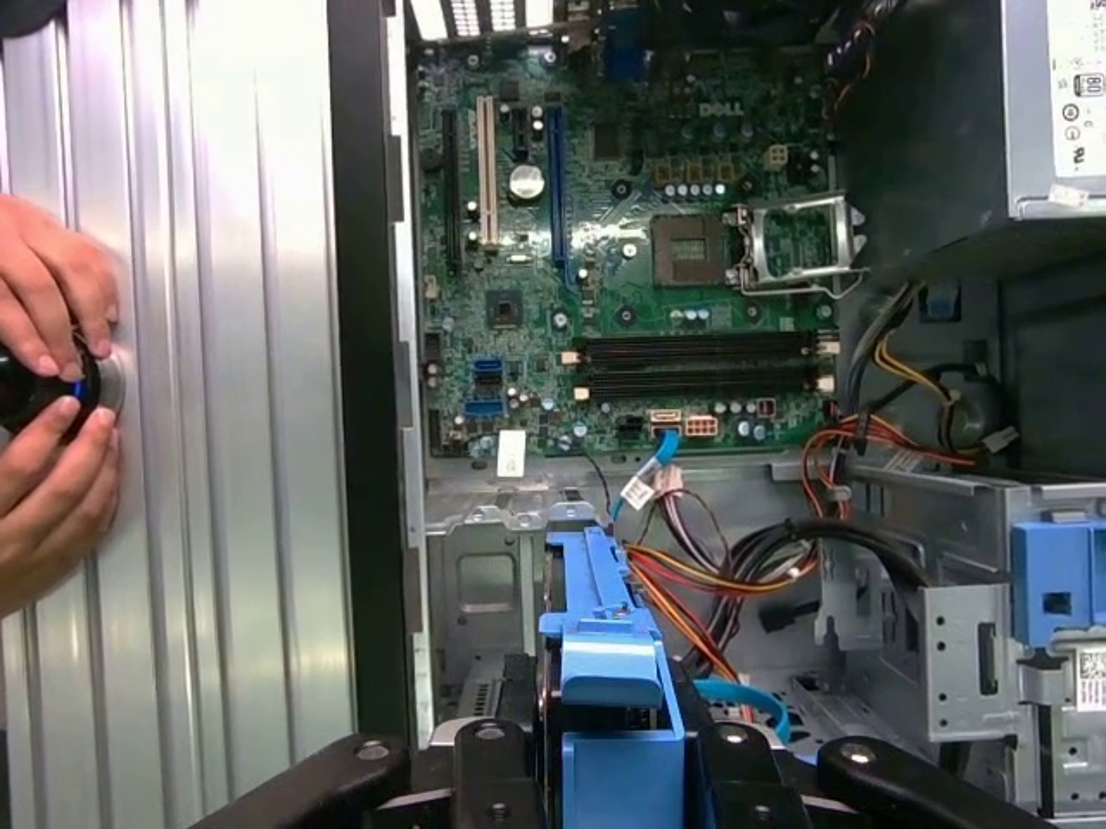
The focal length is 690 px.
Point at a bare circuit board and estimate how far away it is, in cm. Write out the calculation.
Pixel: (590, 323)
Opposite edges: (623, 81), (630, 450)
Apparent size = √((630 − 623)² + (450 − 81)²) = 369 px
Actual size ≈ 21.9 cm
Depth = focal length × actual size / apparent size = 690 × 21.9 / 369 = 41.0 cm
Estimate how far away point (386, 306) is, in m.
0.24
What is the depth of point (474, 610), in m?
0.42
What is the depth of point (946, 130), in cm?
30.3
